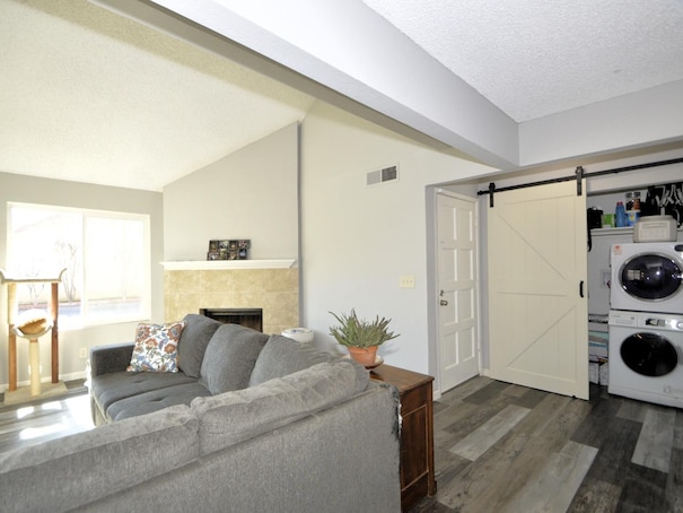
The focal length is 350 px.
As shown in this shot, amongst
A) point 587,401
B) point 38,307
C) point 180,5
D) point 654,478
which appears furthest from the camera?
point 38,307

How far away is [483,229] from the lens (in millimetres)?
3956

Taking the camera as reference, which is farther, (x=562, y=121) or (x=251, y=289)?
(x=251, y=289)

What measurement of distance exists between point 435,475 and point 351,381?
1.13 metres

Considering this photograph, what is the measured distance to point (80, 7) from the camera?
216 cm

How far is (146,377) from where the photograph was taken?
2.74 meters

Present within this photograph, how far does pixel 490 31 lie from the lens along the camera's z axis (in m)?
1.65

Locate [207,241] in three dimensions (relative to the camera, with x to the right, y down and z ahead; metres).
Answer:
(-1.78, -0.20, 4.71)

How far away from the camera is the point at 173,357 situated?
295 cm

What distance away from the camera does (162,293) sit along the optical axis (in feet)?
16.5

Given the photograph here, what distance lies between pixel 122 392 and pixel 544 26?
10.7 ft

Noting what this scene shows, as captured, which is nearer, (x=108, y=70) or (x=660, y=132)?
(x=660, y=132)

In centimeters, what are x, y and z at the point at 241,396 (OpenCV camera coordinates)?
(-37, 52, 132)

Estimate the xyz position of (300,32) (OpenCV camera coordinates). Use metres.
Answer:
(-0.14, -0.76, 1.20)

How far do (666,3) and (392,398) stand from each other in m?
2.05

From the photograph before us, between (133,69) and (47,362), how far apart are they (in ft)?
11.4

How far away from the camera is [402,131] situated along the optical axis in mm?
2871

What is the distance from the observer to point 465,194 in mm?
3768

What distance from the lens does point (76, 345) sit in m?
4.33

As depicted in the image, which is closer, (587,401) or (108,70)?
(108,70)

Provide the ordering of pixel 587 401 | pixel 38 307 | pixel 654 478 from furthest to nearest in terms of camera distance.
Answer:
pixel 38 307
pixel 587 401
pixel 654 478

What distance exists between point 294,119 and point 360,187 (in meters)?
1.41

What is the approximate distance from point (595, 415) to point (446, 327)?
1357 mm
